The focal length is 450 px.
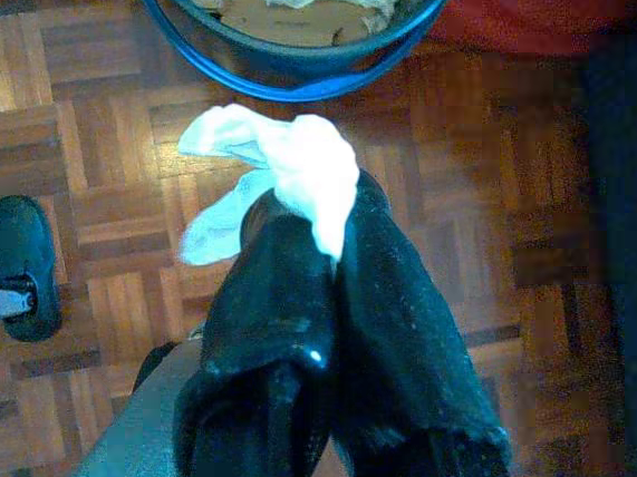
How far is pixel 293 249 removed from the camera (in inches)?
2.37

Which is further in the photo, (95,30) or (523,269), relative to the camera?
(523,269)

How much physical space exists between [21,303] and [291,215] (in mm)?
627

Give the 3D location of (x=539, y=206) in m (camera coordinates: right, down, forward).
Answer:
(0.330, -0.047, 0.683)

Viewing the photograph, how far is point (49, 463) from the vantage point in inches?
25.39

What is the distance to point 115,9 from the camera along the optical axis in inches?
23.19

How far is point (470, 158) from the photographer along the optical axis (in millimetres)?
662

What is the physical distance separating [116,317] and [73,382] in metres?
0.115

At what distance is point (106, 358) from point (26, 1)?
502mm

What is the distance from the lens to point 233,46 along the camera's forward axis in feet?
1.333

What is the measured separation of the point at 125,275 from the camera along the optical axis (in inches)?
24.80

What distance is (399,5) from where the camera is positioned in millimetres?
510

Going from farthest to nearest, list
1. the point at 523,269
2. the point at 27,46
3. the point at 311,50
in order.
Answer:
the point at 523,269
the point at 27,46
the point at 311,50

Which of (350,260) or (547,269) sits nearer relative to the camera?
(350,260)

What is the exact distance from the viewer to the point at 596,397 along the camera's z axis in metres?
0.729

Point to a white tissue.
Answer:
(281, 169)

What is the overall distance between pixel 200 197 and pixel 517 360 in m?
0.538

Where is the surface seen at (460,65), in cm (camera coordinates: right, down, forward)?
(20.2, -24.8, 64.4)
